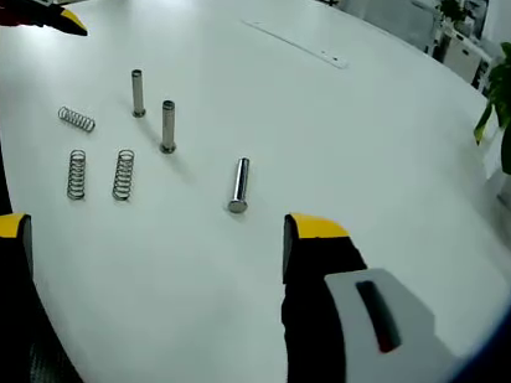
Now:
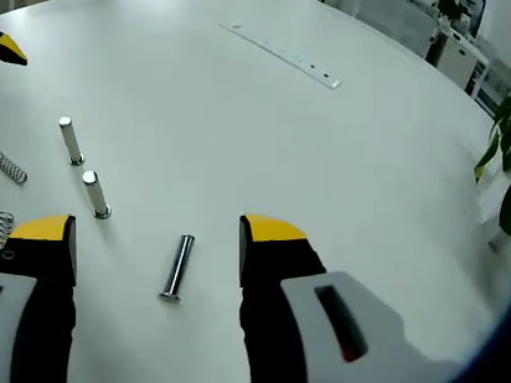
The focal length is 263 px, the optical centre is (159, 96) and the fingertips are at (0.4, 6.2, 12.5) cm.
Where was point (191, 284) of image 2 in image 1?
[252, 193]
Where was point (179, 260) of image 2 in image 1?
[240, 175]
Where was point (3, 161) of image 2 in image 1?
[69, 115]
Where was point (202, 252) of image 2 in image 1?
[256, 171]
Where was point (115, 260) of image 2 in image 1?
[185, 183]
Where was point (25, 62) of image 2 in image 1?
[85, 33]
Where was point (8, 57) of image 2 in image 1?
[69, 28]
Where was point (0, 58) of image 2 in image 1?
[61, 30]
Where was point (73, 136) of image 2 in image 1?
[141, 87]
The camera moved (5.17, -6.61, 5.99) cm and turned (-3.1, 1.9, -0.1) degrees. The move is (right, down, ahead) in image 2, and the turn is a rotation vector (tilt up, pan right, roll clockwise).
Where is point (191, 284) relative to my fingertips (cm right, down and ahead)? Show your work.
Same point in image 1: (252, 193)
Lens distortion: too large to triangulate
Depth ≈ 16.8 cm
Right of the camera ≈ 2.6 cm
Down from the camera ≈ 14.8 cm
Offset = (right, down, depth) − fingertips = (2.6, 14.8, 16.8) − (0.4, 6.2, 12.5) = (2.2, 8.6, 4.3) cm
Is that point where the fingertips would close? no
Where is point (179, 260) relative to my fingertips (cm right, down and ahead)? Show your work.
Same point in image 1: (240, 175)
Lens distortion: too large to triangulate
Depth ≈ 17.8 cm
Right of the camera ≈ 1.6 cm
Down from the camera ≈ 13.0 cm
Offset = (right, down, depth) − fingertips = (1.6, 13.0, 17.8) − (0.4, 6.2, 12.5) = (1.2, 6.8, 5.3) cm
Is that point where the fingertips would close? no
